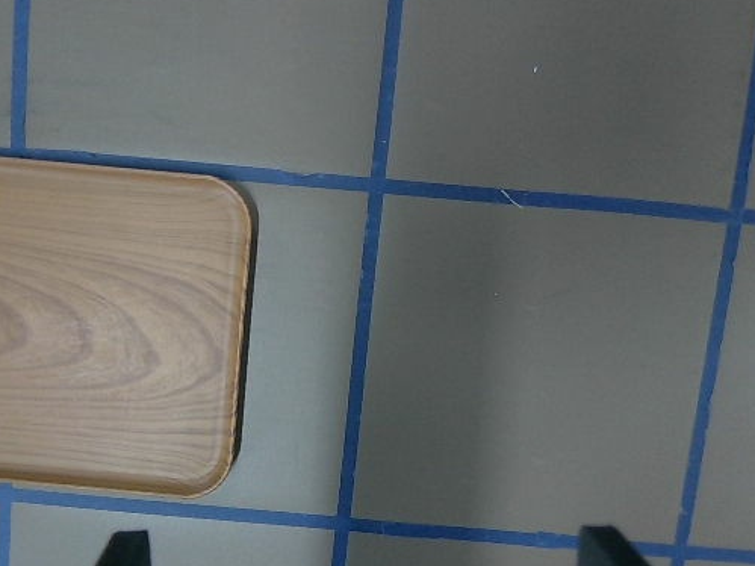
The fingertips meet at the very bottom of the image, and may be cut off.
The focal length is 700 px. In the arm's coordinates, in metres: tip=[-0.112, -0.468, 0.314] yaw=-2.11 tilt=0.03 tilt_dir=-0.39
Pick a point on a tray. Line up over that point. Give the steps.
Tray: at (31, 321)
Where the gripper would land: (329, 339)
Offset right in the picture ≈ -0.207 m
Offset up in the picture ≈ 0.016 m
Picture right, in the arm's axes = (cos(yaw), sin(yaw)) = (cos(-2.11), sin(-2.11)) = (-0.513, -0.858)
Picture up, in the arm's axes = (-sin(yaw), cos(yaw)) = (0.858, -0.513)
Move = offset right * picture right + offset up * picture up = -0.207 * (-0.513, -0.858) + 0.016 * (0.858, -0.513) = (0.120, 0.169) m
New position = tip + move = (-0.112, -0.468) + (0.120, 0.169) = (0.008, -0.299) m
Length of the move = sqrt(0.120^2 + 0.169^2) = 0.207 m
Lined up to begin with (within 0.02 m)? 0.207 >= 0.02, so no
